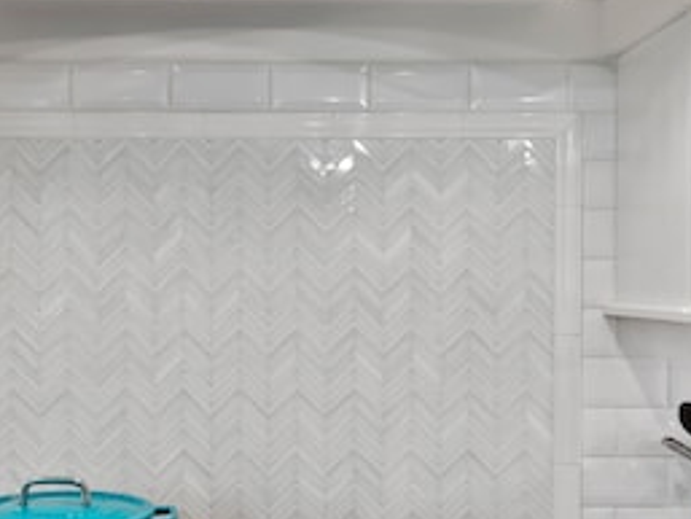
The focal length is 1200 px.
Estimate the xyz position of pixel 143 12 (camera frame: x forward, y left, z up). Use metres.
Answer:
(2.01, 0.34, 0.41)

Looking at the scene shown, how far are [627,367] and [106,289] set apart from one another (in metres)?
0.89

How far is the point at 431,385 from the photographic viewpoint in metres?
2.04

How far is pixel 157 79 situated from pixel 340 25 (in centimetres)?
32

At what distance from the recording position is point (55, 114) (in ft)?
6.58

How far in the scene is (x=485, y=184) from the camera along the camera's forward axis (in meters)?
2.06

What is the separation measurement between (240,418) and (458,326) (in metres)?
0.40

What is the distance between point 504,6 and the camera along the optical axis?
2043mm

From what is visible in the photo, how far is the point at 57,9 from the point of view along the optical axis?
6.55 feet

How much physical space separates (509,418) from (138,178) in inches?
29.5

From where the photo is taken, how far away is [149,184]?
6.61 feet

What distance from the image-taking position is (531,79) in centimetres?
206

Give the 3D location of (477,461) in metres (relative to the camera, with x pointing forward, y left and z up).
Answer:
(2.05, -0.22, -0.34)

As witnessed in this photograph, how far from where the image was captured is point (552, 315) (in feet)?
6.77

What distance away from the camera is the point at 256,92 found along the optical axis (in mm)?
2026

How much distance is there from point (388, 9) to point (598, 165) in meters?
0.44

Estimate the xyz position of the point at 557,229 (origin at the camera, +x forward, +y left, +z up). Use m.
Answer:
(2.06, -0.36, 0.05)

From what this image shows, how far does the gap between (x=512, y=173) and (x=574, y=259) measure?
18cm
